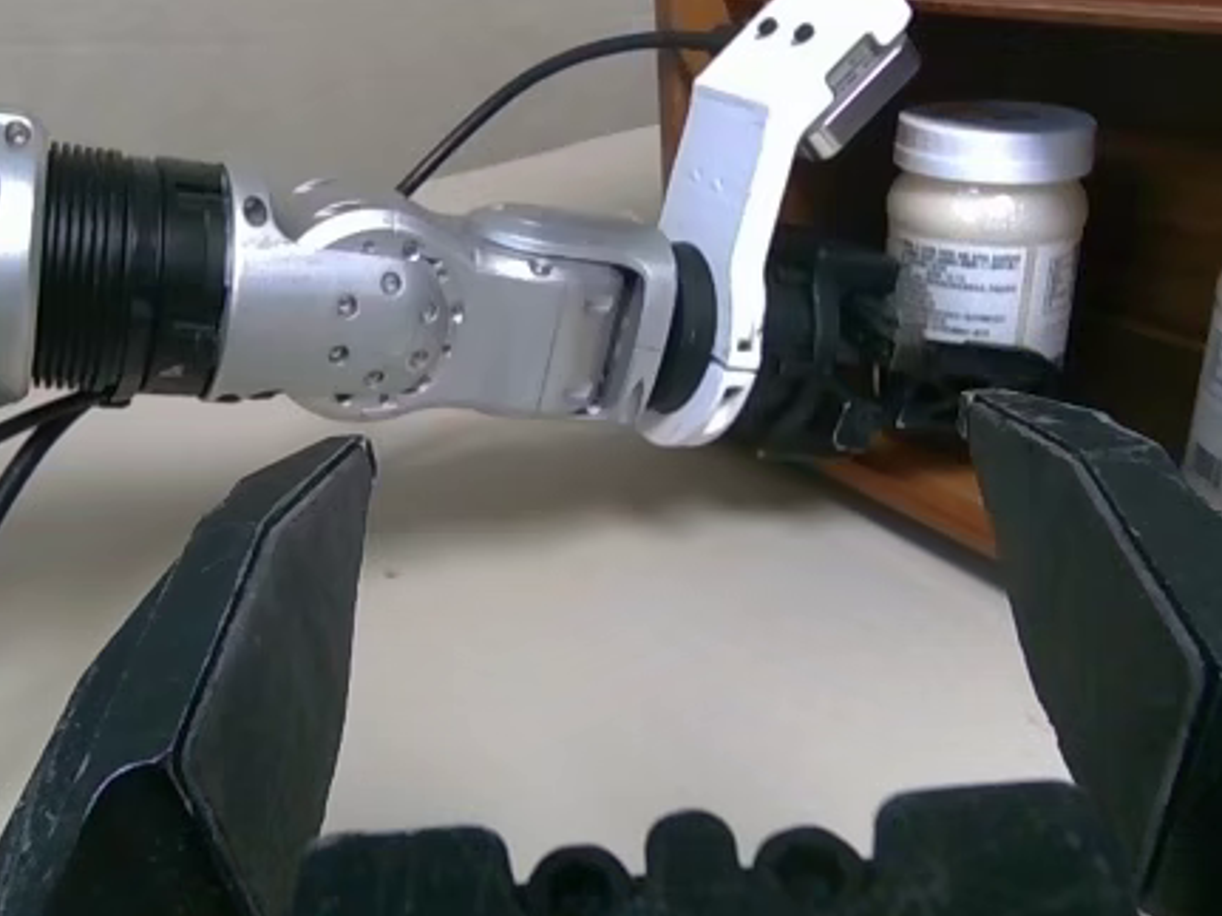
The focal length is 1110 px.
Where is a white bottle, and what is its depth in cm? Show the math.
Location: (985, 202)
Opposite edges: (890, 213), (1078, 235)
Apparent span = √((1078 − 890)² + (235 − 213)²) = 189 px
Real span ≈ 4.8 cm
Depth = focal length × real span ÷ apparent span = 1110 × 4.8 ÷ 189 = 28.2 cm
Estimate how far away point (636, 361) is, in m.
0.273
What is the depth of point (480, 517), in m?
0.348
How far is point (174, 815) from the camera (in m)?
0.068
